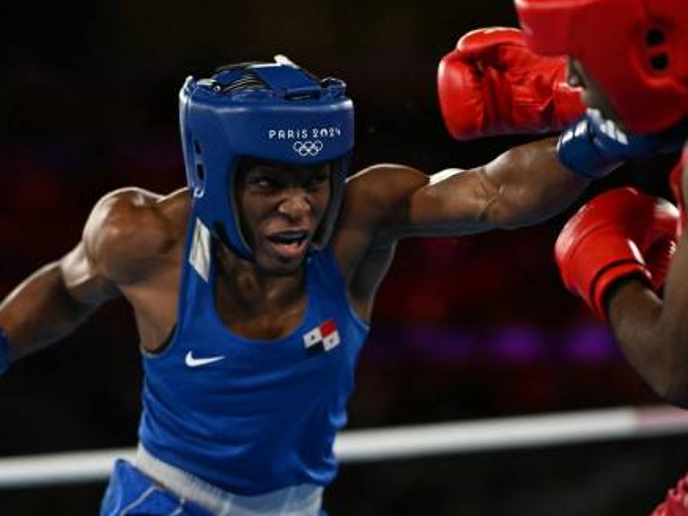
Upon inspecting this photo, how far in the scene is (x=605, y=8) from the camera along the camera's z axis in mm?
3332

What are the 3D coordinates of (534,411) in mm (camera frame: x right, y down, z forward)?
(737, 594, 11295)

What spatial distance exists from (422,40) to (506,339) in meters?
3.46

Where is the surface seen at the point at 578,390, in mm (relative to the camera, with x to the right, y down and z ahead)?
(916, 519, 11393)

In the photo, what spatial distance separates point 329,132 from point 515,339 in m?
6.88

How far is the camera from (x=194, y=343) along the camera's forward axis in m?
4.75

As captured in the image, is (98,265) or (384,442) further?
(384,442)

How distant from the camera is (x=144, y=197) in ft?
16.7

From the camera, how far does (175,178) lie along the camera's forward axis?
12060 mm

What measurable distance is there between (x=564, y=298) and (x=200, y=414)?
6987mm

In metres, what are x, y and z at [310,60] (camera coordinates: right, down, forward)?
(-0.16, -0.93, 13.72)

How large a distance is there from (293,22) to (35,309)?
29.9ft

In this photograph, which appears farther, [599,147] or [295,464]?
[295,464]

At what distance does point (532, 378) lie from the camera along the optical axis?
1131cm

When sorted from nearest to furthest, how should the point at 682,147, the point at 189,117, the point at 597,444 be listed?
the point at 682,147
the point at 189,117
the point at 597,444

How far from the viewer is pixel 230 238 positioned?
4656 mm

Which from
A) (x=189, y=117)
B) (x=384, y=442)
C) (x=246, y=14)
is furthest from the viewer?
(x=246, y=14)

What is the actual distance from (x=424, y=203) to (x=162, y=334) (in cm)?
48

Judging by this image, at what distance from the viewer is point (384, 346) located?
1132 cm

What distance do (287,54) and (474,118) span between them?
931 cm

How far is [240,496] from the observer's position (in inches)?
194

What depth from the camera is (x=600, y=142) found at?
408 centimetres

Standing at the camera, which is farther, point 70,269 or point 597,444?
point 597,444
